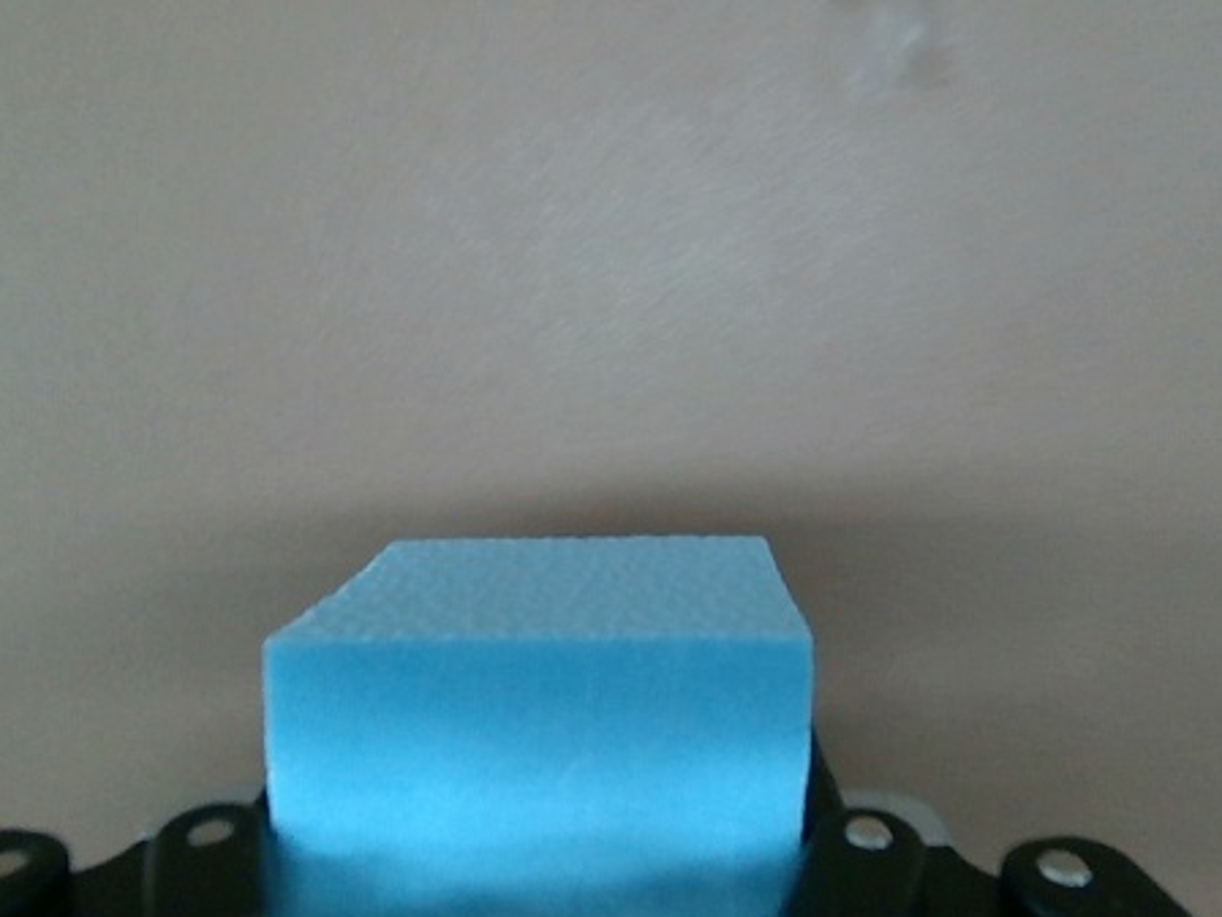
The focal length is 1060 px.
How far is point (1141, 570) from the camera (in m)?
0.192
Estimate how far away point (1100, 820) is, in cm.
19.2
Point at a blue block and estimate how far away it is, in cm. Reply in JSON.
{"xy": [537, 741], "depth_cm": 11.0}
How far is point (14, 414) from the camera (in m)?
0.201
